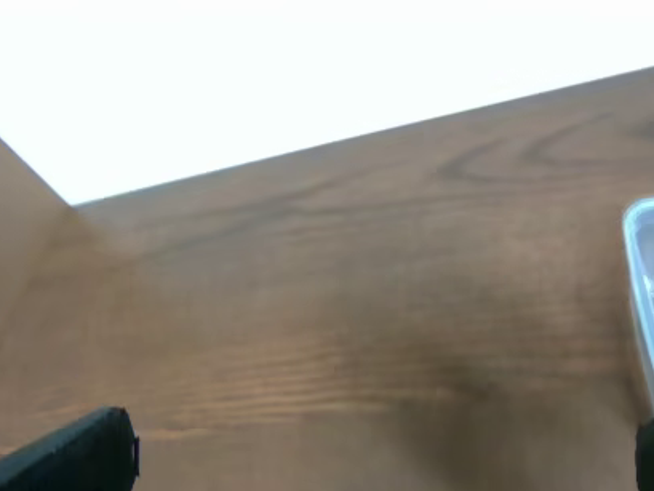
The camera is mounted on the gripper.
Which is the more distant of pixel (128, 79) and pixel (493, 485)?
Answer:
Pixel (128, 79).
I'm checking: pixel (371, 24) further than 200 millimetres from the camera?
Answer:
Yes.
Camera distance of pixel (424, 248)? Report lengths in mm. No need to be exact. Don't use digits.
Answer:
Four hundred eighty millimetres.
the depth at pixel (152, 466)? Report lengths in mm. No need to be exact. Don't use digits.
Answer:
Four hundred thirty-eight millimetres.
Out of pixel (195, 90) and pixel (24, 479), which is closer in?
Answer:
Pixel (24, 479).
